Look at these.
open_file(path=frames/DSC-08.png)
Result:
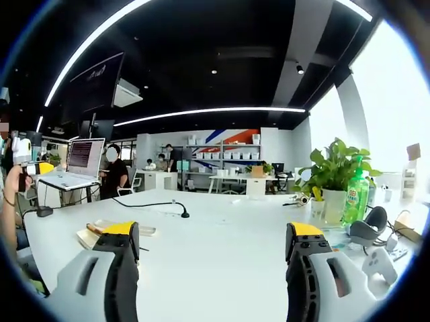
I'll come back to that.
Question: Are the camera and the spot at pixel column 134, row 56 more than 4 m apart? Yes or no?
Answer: No.

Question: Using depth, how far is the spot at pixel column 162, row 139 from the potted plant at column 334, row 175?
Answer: 6.11 m.

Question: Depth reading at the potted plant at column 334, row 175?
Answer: 0.43 m.

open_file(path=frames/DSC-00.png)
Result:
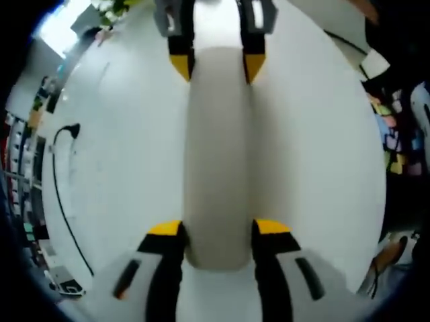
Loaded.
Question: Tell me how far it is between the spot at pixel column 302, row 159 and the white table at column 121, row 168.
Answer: 0.21 m.

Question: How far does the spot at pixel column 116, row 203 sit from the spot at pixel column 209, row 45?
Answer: 0.27 m.

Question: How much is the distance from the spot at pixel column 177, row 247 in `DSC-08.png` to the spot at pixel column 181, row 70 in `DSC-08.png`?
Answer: 3.09 m.

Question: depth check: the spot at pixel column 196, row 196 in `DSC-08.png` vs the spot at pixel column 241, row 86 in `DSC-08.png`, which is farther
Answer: The spot at pixel column 241, row 86 in `DSC-08.png`.

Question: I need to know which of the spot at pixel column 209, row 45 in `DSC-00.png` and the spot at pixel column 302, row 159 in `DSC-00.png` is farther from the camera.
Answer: The spot at pixel column 209, row 45 in `DSC-00.png`.

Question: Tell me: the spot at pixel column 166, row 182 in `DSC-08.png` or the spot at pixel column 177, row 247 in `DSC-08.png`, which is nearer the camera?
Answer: The spot at pixel column 177, row 247 in `DSC-08.png`.

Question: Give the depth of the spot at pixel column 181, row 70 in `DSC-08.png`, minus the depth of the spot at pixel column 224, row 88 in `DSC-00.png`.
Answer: 2.37 m.

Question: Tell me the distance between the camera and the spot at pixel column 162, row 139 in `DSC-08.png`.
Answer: 5.83 m.

